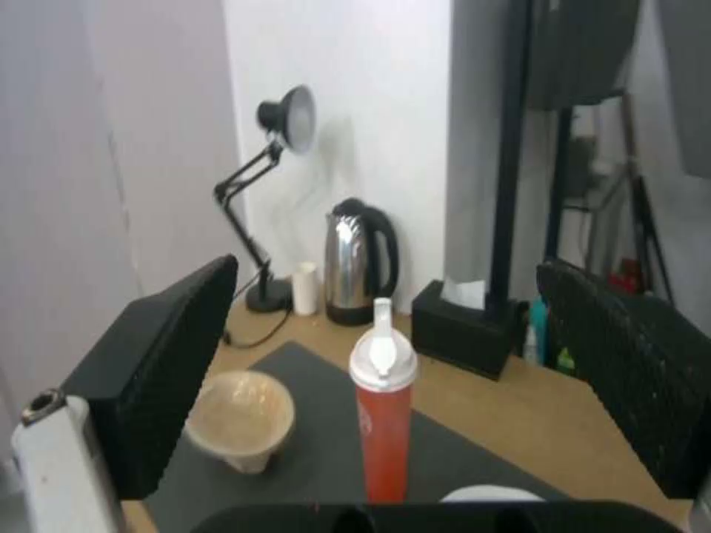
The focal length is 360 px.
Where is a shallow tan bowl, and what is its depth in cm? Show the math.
Position in the image: (241, 420)
Endpoints: (219, 457), (265, 374)
Apparent span = √((265 - 219)² + (457 - 374)²) = 95 px
Actual span ≈ 15.1 cm
Depth = focal length · actual span / apparent span = 360 · 15.1 / 95 = 57.2 cm
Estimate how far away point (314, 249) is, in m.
1.187
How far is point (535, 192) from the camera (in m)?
1.185
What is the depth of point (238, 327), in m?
0.957
